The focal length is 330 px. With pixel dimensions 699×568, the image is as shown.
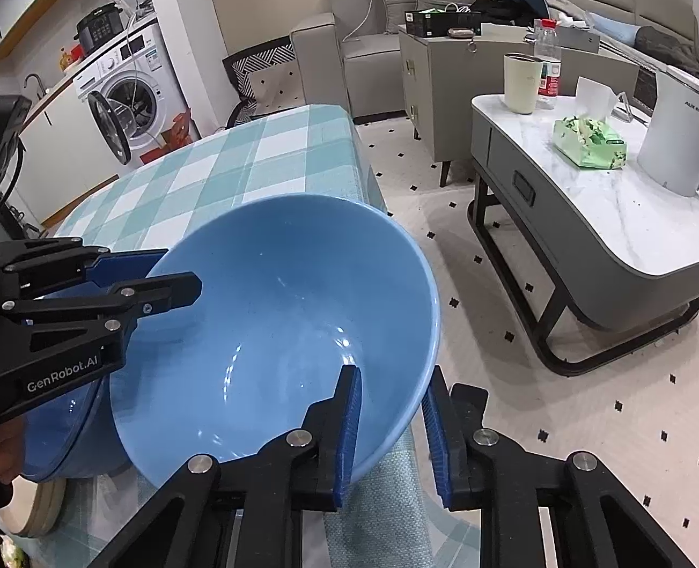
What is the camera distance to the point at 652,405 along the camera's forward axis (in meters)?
0.457

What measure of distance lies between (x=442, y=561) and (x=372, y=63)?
1.481 metres

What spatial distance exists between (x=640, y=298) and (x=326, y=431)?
470 millimetres

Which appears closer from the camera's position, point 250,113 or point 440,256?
point 440,256

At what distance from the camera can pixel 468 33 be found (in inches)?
24.04

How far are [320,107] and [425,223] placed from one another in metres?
0.507

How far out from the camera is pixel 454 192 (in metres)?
0.981

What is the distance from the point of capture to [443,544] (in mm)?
177

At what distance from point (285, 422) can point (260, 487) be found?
12.5 centimetres

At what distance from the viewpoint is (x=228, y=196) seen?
0.379 meters

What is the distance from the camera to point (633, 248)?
12.31 inches

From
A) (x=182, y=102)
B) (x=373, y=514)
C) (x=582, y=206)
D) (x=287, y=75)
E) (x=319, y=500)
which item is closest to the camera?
(x=319, y=500)

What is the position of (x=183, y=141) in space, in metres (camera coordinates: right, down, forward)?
(-0.879, -0.730, 1.434)

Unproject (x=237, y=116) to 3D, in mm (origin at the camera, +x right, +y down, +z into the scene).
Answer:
(-710, -1015, 1745)

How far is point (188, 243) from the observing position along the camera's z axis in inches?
7.33

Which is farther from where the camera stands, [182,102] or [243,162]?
[182,102]

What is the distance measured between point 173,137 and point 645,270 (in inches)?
69.47

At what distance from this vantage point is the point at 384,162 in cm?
116.4

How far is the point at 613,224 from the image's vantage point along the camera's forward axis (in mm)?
344

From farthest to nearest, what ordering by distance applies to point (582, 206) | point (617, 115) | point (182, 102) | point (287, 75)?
1. point (287, 75)
2. point (182, 102)
3. point (617, 115)
4. point (582, 206)

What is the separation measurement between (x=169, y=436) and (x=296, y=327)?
0.344ft

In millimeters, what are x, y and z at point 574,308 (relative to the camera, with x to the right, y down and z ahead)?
(361, 37, 440)
